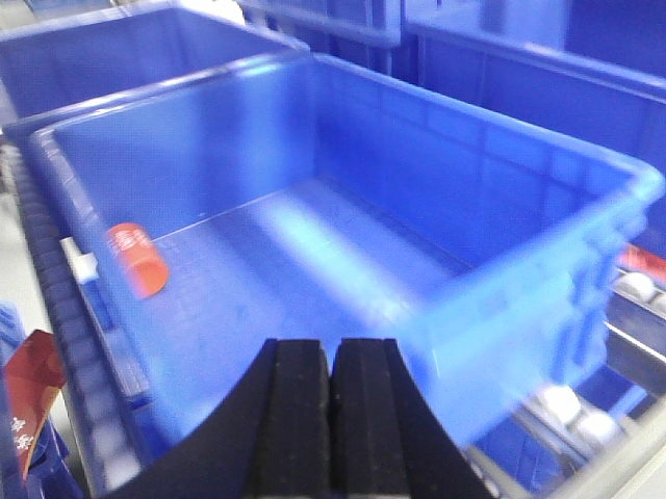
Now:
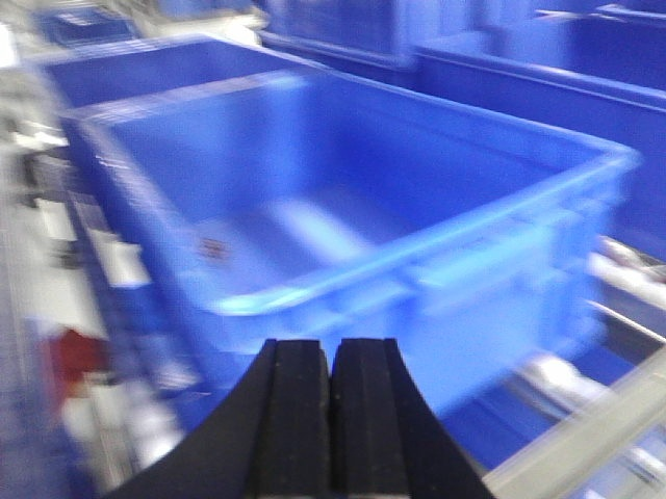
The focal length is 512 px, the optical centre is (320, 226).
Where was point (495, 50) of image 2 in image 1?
[495, 25]
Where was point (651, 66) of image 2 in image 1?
[659, 42]
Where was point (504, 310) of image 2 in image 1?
[518, 355]
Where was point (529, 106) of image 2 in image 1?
[532, 95]
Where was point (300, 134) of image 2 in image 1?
[282, 125]
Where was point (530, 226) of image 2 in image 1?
[552, 271]
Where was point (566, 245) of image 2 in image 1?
[588, 282]
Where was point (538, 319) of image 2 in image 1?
[551, 354]
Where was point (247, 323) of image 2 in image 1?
hidden
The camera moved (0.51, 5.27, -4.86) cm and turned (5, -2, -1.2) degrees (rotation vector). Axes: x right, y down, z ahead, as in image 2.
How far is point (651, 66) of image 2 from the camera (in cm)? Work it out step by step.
Same point in image 1: (659, 42)
Lens distortion: small
Without the rotation = (659, 42) rotated by (-5, 2, 1.2) degrees = (679, 95)
Disparity in y = 95 - 66 = 29 px
Pixels from centre = 95 - 226 = -131 px
Depth = (focal length · move down - pixels from centre · move ahead) / disparity = (512 · 5.27 - (-131) · (-4.86)) / 29 = (2698.24 - 636.66) / 29 = 2061.58 / 29 = 71.1 cm
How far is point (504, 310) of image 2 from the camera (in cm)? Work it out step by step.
Same point in image 1: (518, 355)
Lens distortion: small
Without the rotation = (518, 355) rotated by (-5, 2, 1.2) degrees = (541, 411)
Disparity in y = 411 - 310 = 101 px
Pixels from centre = 411 - 226 = 185 px
Depth = (focal length · move down - pixels from centre · move ahead) / disparity = (512 · 5.27 - 185 · (-4.86)) / 101 = (2698.24 - (-899.1)) / 101 = 3597.34 / 101 = 35.6 cm
